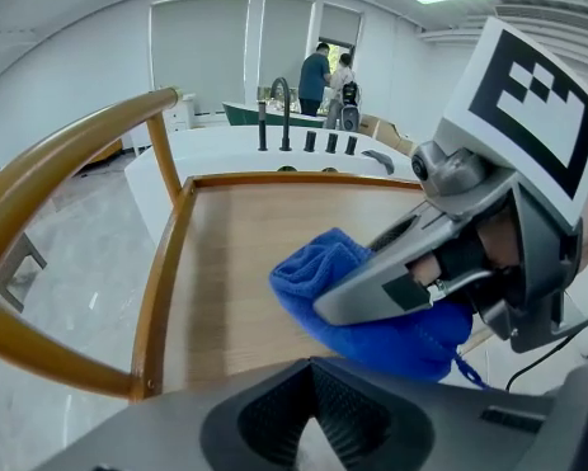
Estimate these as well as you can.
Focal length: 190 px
I need to know: is the cloth located at (374,324) nearer the camera than pixel (172,292) is?
yes
Depth to pixel (156,202), please. [m] Reply in plain English.
It's roughly 0.798 m from the lens.
How do pixel (315,307) and pixel (465,224) compare, which is closer to the camera? Reply in plain English.
Pixel (465,224) is closer to the camera.
Estimate the distance that separates pixel (465,224) and the cloth located at (374,324). [m] Reply in plain English.
Approximately 0.078 m.
How far from the camera would you say pixel (349,300) is in m? Reply in plain English.
It's about 0.101 m away.
How much depth separates pixel (182,320) from pixel (235,144) in m? Reply in plain English.
Pixel (235,144) sits 0.745 m further back.
Give me the direct distance from pixel (349,300) to pixel (182,320). [m] Reply in plain English.
approx 0.132 m
